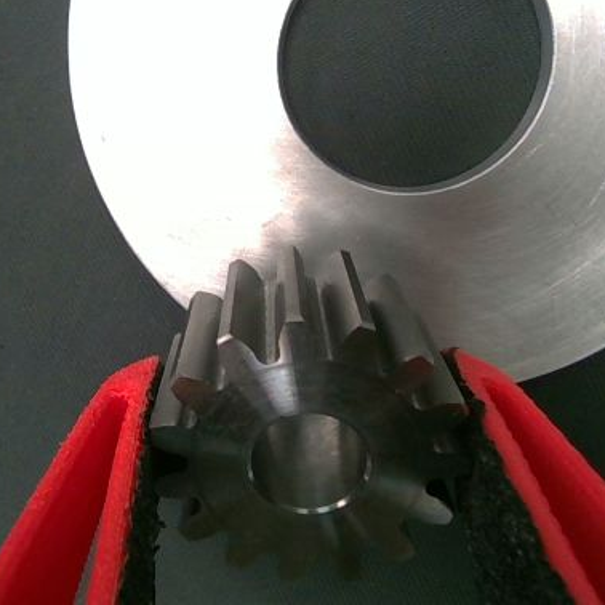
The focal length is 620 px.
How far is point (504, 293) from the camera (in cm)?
12.2
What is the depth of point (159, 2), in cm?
11.9
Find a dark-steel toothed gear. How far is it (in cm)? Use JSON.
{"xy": [308, 408], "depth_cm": 7.8}
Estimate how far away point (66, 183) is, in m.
0.136
